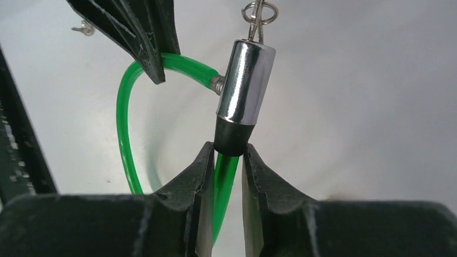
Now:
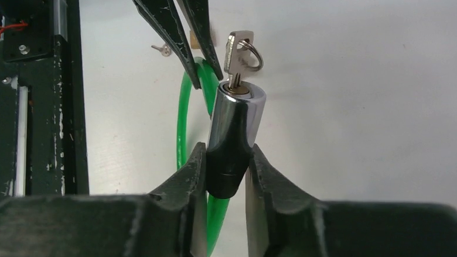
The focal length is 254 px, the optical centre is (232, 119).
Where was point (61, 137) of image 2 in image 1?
[15, 147]
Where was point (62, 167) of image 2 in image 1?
[26, 175]
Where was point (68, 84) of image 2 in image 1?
[6, 94]
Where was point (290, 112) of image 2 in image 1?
[230, 57]
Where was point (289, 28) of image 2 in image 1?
out of view
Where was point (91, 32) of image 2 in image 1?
[8, 32]
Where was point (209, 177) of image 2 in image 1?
moved
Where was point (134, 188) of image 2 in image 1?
[96, 175]
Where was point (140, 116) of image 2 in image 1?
[82, 105]
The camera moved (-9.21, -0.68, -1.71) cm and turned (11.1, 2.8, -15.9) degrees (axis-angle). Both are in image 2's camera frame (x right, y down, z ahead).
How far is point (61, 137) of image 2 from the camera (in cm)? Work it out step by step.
Same point in image 1: (15, 147)
Lens distortion: small
Corrected for the turn = (15, 147) rotated by (-11.1, -2.8, 15.9) degrees = (-18, 133)
Disparity in x = -18 − 61 = -79 px
Pixels from centre = -18 − 232 = -250 px
Depth = (focal length × move right − pixels from centre × move ahead) / disparity = (254 × (-9.21) − (-250) × (-1.71)) / (-79) = (-2339.34 − 427.5) / (-79) = -2766.84 / (-79) = 35.0 cm
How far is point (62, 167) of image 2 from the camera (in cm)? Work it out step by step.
Same point in image 1: (26, 175)
Lens distortion: small
Corrected for the turn = (26, 175) rotated by (-11.1, -2.8, 15.9) degrees = (-20, 165)
Disparity in x = -20 − 62 = -82 px
Pixels from centre = -20 − 232 = -252 px
Depth = (focal length × move right − pixels from centre × move ahead) / disparity = (254 × (-9.21) − (-252) × (-1.71)) / (-82) = (-2339.34 − 430.92) / (-82) = -2770.26 / (-82) = 33.8 cm
